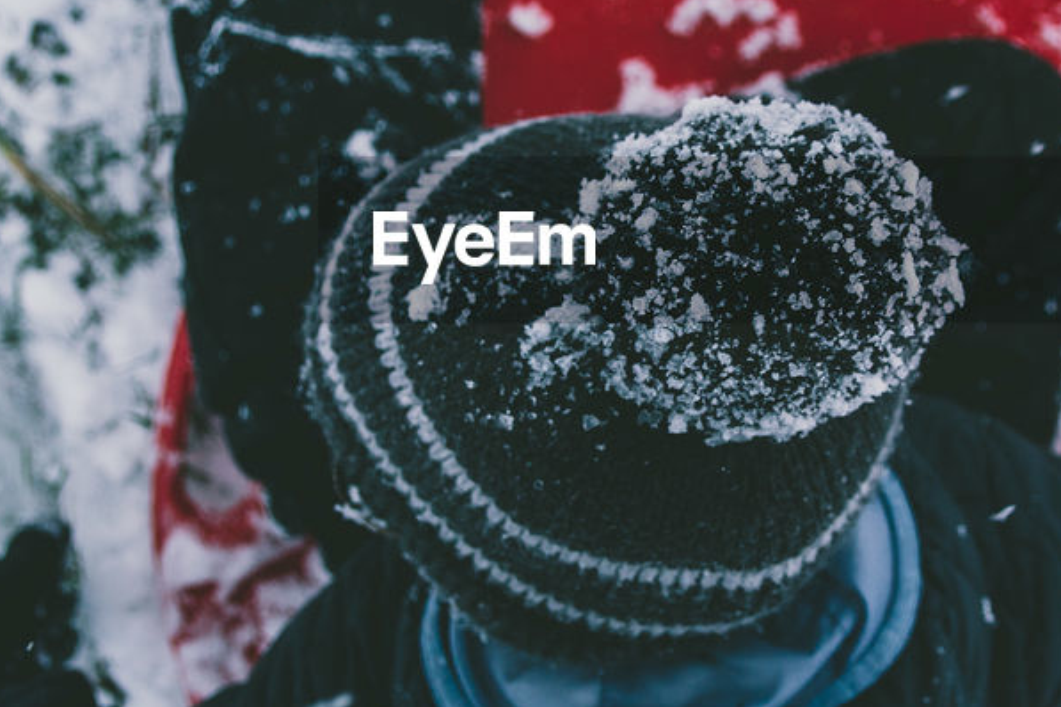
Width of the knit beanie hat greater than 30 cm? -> no
